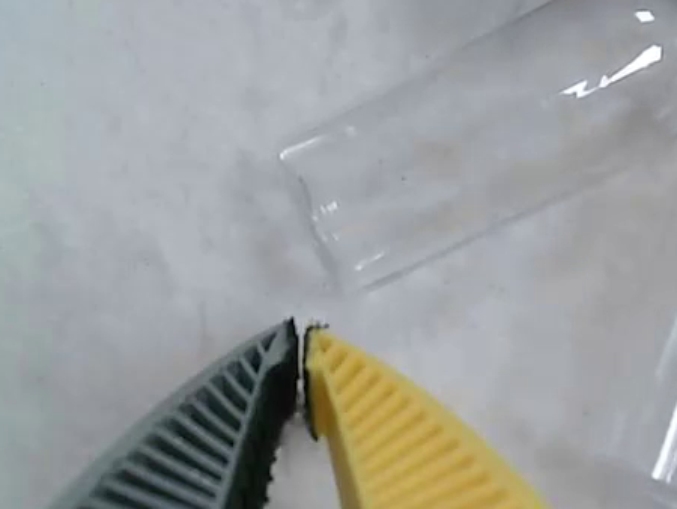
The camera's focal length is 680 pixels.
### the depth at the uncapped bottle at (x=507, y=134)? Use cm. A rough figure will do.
17

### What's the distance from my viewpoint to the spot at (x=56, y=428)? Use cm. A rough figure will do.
18

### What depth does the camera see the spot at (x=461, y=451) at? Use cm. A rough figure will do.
10

